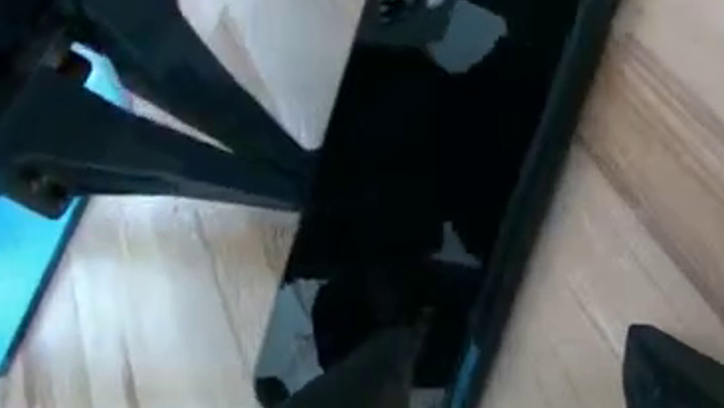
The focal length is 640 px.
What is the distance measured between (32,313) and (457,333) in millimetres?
299

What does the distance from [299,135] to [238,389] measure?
79mm

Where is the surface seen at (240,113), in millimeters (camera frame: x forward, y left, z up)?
(171, 30, 22)

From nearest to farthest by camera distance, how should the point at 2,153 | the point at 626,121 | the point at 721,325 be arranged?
the point at 721,325 < the point at 626,121 < the point at 2,153

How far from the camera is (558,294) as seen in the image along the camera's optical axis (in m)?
0.119

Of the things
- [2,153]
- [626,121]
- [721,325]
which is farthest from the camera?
[2,153]

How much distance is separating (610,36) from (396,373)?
0.077 meters

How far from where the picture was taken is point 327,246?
0.161 metres

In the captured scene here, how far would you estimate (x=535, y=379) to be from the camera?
119 mm

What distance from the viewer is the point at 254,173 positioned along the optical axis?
0.171 m

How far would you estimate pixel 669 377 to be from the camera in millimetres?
82

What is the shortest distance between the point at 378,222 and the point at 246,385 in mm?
80

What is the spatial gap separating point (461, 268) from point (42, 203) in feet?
0.321

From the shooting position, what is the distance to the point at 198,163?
0.165 m

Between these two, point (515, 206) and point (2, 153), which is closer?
point (515, 206)

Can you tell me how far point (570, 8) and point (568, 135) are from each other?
0.078ft

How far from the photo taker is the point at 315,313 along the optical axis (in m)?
0.160

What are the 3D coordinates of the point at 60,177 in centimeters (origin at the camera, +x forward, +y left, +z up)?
(15.8, 6.7, 0.6)

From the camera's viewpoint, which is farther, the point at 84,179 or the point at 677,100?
the point at 84,179

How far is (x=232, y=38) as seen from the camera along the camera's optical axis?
0.798 feet

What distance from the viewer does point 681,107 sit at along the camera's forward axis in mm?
106

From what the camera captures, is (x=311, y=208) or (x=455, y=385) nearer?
(x=455, y=385)

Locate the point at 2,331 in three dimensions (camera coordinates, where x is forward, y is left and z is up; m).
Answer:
(0.378, 0.192, -0.070)
